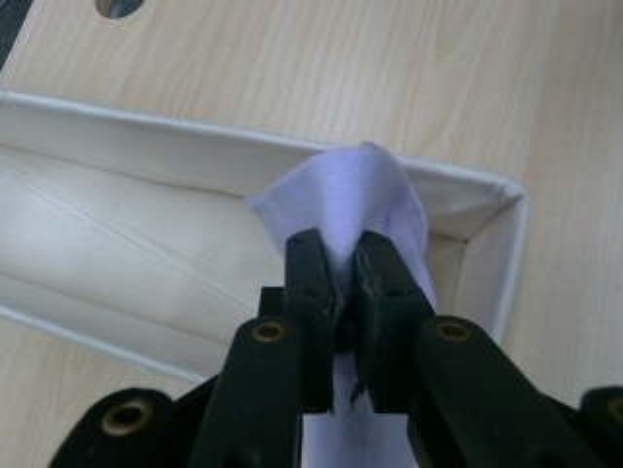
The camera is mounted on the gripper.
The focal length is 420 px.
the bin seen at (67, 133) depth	23.4 cm
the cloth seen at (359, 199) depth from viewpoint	11.1 cm
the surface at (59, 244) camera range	27.8 cm
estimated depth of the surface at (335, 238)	11.1 cm
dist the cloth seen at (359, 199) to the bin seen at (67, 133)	20.0 cm
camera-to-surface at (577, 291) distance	23.4 cm
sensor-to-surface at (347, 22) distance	29.7 cm
